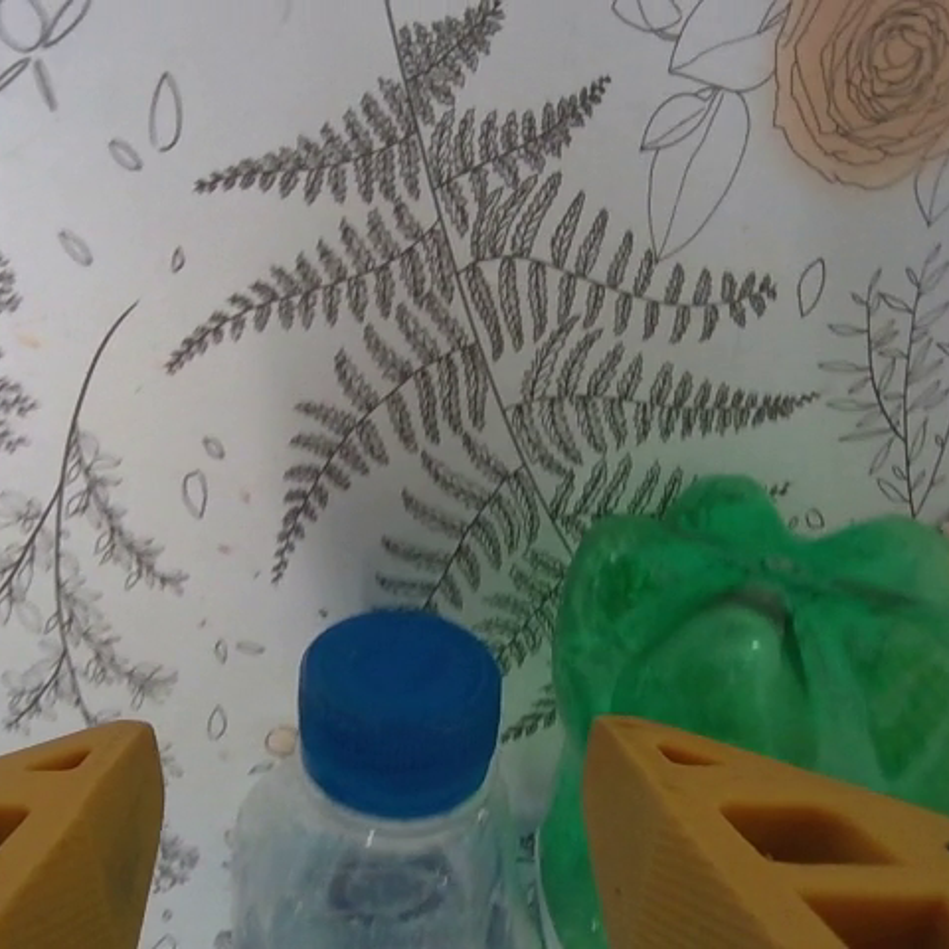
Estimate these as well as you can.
(1) If a loop walks image rows from top to bottom, which of the blue-capped bottle at [372, 841] or the crushed green plastic bottle at [833, 653] does it hit first? Format: JSON
Solution: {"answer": "the crushed green plastic bottle"}
(2) Suppose I rotate this shot 90° counterclockwise to make it portrait. Will the blue-capped bottle at [372, 841] sit lower or higher in the frame than the crushed green plastic bottle at [833, 653]? Format: JSON
Solution: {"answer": "lower"}
(3) Suppose the picture is mirrored left-to-right. Is the blue-capped bottle at [372, 841] then to the left or right of the crushed green plastic bottle at [833, 653]? Format: JSON
Solution: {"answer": "right"}
(4) With image rows numbered from the top starting at zero, is the row number of the blue-capped bottle at [372, 841] larger than that of the crushed green plastic bottle at [833, 653]? Format: JSON
Solution: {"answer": "yes"}
